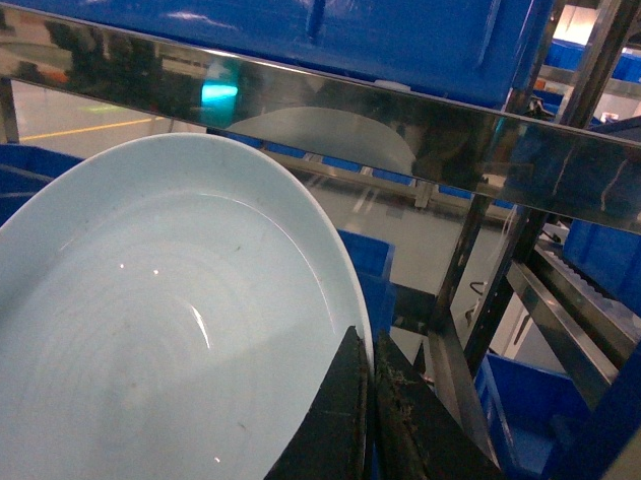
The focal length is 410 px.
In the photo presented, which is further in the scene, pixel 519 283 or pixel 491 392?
pixel 491 392

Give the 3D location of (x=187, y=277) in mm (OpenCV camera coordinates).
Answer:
(-46, 13, 141)

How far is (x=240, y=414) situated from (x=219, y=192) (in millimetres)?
73

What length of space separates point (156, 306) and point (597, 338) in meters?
0.627

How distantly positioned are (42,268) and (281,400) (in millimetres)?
114

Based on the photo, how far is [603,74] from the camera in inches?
30.17

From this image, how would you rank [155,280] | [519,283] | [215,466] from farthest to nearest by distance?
1. [519,283]
2. [155,280]
3. [215,466]

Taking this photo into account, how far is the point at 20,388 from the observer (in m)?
0.142

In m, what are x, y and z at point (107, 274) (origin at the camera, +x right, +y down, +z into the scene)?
(-0.080, 0.013, 0.153)

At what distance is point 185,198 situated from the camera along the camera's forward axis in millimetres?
149

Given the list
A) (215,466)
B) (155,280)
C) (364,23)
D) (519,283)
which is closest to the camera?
(215,466)

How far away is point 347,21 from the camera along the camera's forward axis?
0.237m

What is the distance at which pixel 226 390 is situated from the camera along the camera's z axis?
0.119 meters

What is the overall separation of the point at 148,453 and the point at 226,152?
9.5cm

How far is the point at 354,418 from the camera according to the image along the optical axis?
6.9 centimetres

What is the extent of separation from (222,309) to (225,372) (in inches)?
0.80

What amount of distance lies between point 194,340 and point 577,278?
2.736ft

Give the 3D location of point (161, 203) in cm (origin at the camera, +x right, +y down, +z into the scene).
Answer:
(-5.9, -1.4, 15.3)

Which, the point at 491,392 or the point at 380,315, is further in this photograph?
the point at 491,392

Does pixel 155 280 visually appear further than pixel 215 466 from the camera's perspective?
Yes

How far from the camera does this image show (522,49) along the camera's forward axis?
222 mm

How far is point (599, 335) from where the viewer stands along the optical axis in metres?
0.561

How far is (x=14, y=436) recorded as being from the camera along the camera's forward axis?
134 mm
